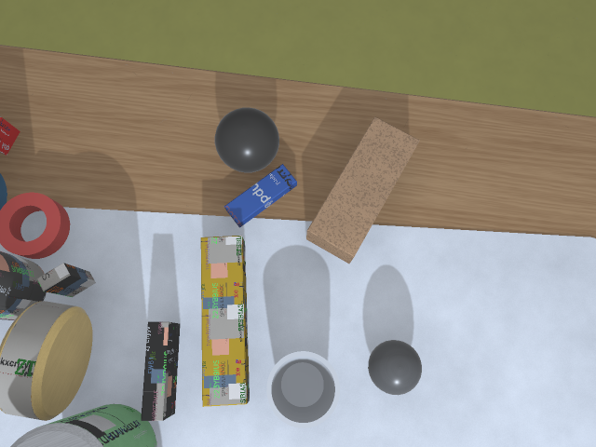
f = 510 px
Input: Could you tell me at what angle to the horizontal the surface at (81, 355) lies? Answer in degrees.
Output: 90°
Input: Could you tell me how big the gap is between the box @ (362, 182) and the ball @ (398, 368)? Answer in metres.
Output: 0.071 m
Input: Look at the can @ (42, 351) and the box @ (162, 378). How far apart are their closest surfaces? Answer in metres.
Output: 0.052 m
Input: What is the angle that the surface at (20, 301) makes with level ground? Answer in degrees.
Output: 90°
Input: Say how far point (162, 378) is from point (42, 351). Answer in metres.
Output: 0.087 m
